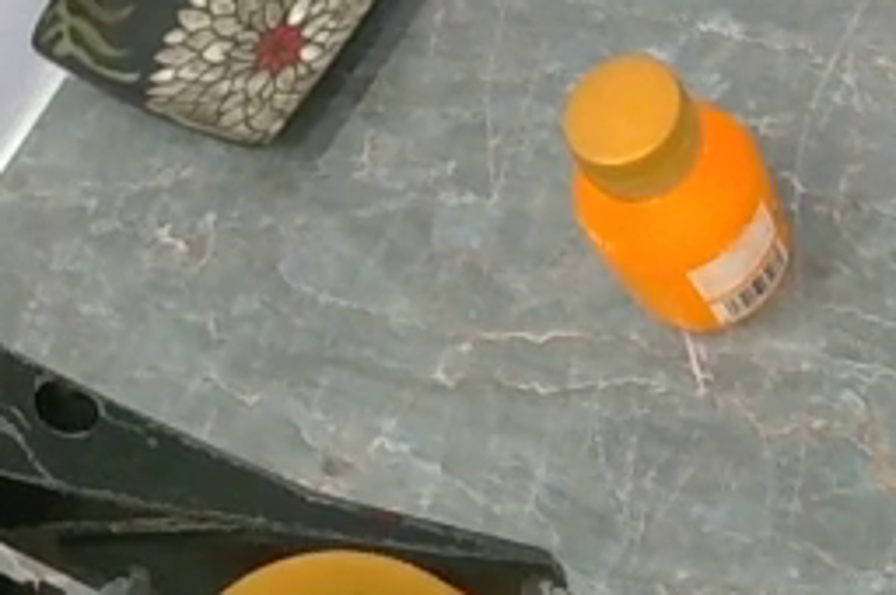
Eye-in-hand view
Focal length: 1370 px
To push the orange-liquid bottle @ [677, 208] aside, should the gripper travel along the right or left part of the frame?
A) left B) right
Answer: B)
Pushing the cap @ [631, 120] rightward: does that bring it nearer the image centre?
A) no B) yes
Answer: A)
